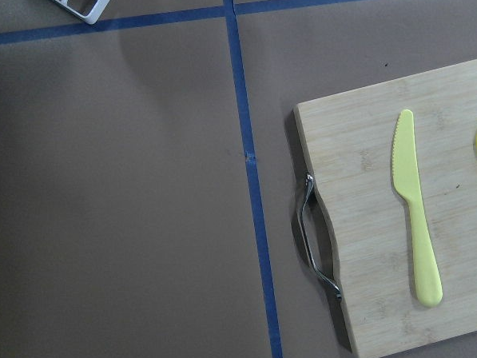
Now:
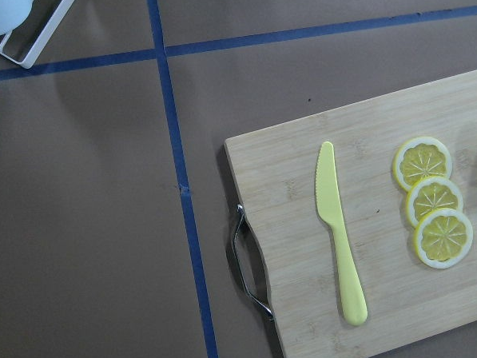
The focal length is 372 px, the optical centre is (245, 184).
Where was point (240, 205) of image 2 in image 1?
[309, 175]
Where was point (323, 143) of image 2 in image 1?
[403, 111]
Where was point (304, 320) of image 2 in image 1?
[373, 298]
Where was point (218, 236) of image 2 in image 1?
[284, 207]
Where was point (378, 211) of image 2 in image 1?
[458, 186]
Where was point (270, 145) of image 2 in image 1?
[344, 111]
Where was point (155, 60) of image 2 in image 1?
[223, 18]
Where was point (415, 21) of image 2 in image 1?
out of view
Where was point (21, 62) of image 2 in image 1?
[86, 16]
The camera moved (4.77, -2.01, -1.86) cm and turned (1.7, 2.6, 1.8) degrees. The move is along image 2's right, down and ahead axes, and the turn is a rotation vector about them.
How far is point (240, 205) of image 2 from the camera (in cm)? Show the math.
In image 1: (309, 175)
Lens distortion: small
Without the rotation = (309, 175) rotated by (-1.7, -2.6, -1.8) degrees = (292, 184)
Parallax in x = 292 - 240 = 52 px
Pixels from centre = 292 - 245 = 47 px
Depth = (focal length · move right - pixels from centre · move ahead) / parallax = (372 · 4.77 - 47 · (-1.86)) / 52 = (1774.44 - (-87.42)) / 52 = 1861.86 / 52 = 35.8 cm
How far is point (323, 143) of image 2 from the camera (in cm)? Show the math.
In image 1: (403, 111)
Lens distortion: small
Without the rotation = (403, 111) rotated by (-1.7, -2.6, -1.8) degrees = (381, 119)
Parallax in x = 381 - 323 = 58 px
Pixels from centre = 381 - 245 = 136 px
Depth = (focal length · move right - pixels from centre · move ahead) / parallax = (372 · 4.77 - 136 · (-1.86)) / 58 = (1774.44 - (-252.96)) / 58 = 2027.4 / 58 = 35.0 cm
